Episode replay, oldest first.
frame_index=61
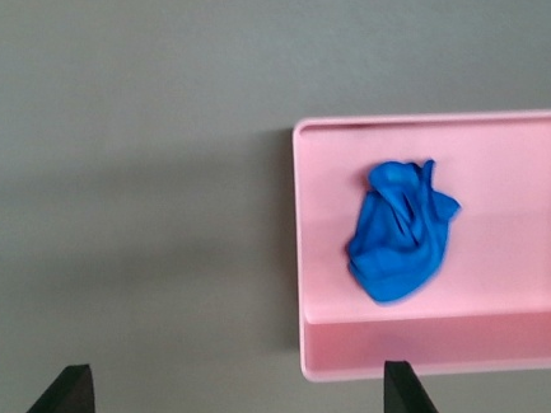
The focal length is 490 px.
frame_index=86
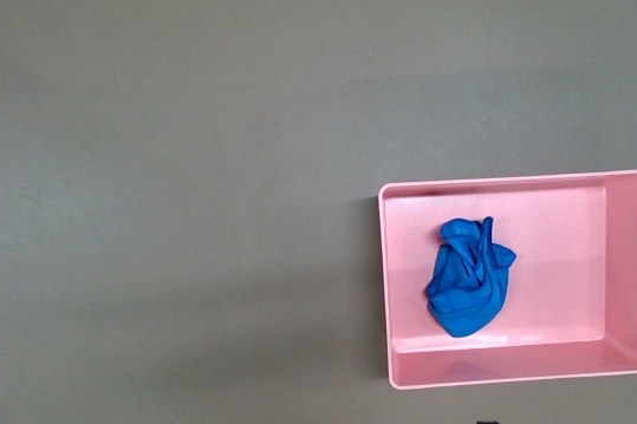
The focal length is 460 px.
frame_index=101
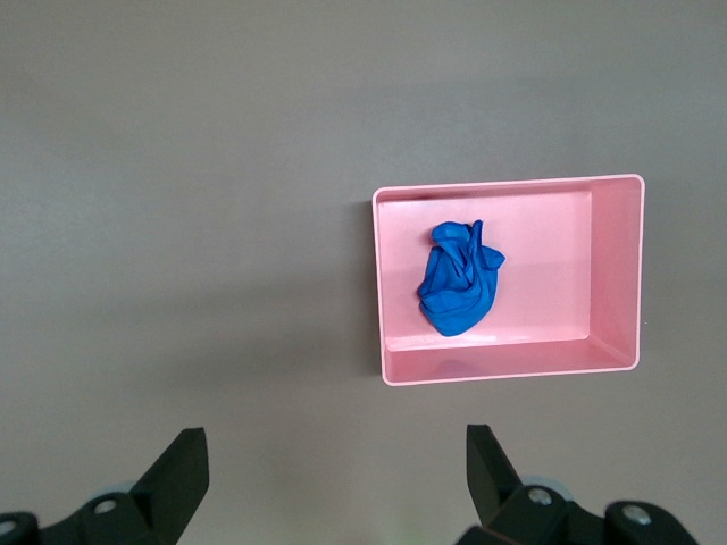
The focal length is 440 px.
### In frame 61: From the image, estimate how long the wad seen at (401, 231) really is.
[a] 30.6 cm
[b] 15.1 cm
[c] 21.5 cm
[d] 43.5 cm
b

